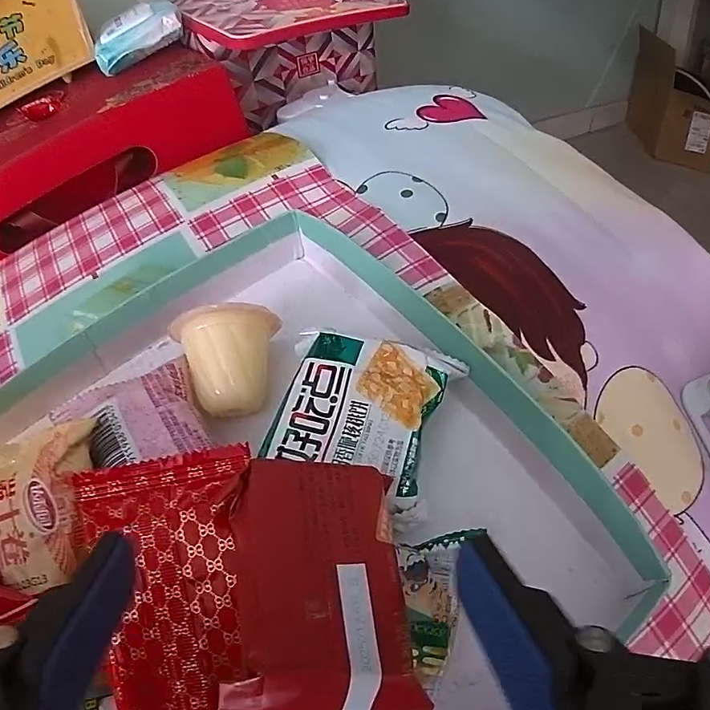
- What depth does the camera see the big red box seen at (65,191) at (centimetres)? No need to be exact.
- approximately 36 centimetres
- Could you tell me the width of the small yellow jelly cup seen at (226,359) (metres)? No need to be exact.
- approximately 0.04 metres
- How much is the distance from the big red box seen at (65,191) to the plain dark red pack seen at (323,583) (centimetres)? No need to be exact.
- approximately 38 centimetres
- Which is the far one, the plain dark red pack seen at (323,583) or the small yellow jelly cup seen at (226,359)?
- the small yellow jelly cup
